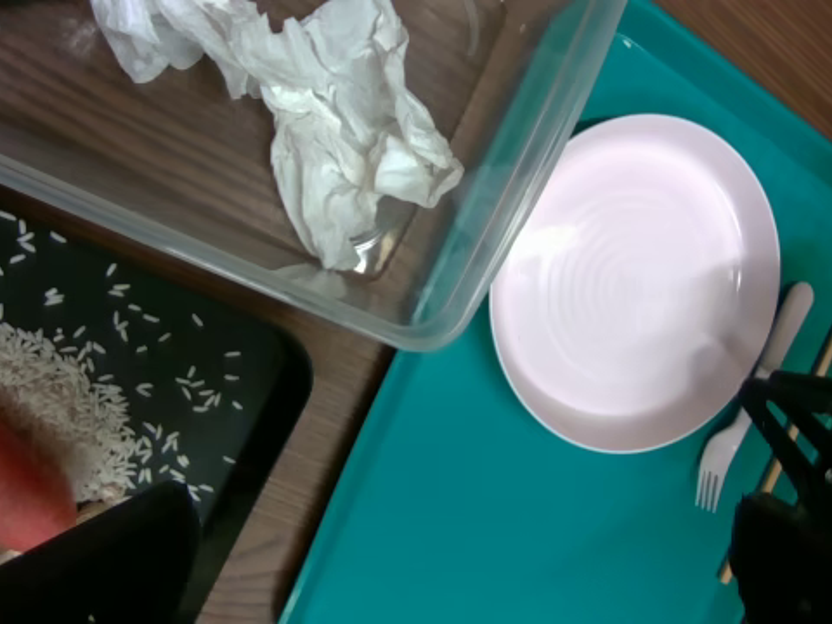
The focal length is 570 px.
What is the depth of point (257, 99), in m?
0.252
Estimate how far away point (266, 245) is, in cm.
26.4
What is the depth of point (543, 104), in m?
0.201
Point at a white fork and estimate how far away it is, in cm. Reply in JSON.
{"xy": [725, 442], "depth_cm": 36.3}
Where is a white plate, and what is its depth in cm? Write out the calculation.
Pixel: (635, 286)
Opposite edges: (562, 437), (721, 141)
Size in the image = √((721 - 562)² + (437 - 141)²) = 336 px
True size ≈ 18.7 cm
Distance = focal length × true size / size in the image = 570 × 18.7 / 336 = 31.7 cm
